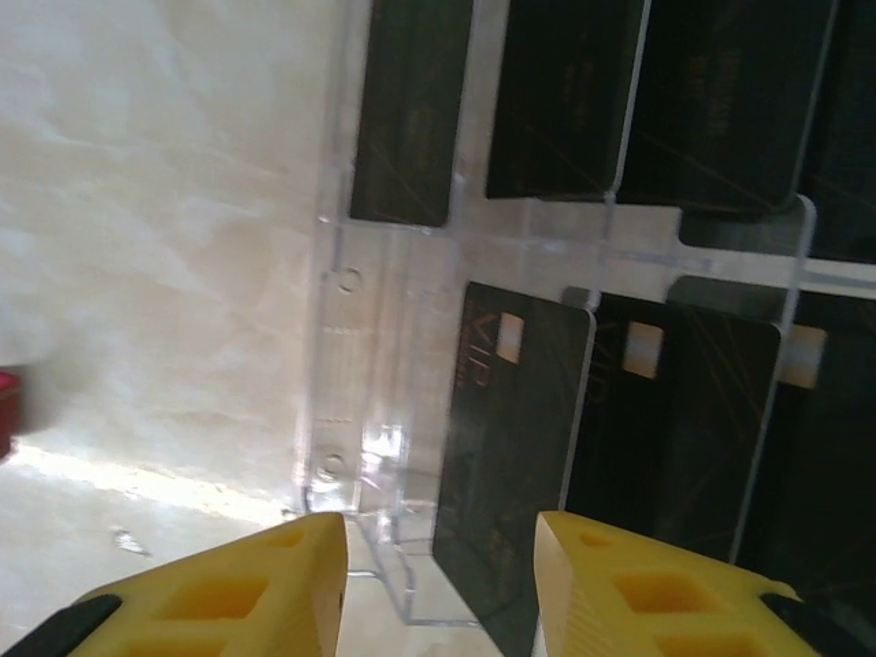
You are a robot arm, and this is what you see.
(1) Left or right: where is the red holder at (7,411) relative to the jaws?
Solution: left
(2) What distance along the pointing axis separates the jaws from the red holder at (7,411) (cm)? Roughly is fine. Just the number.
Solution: 6
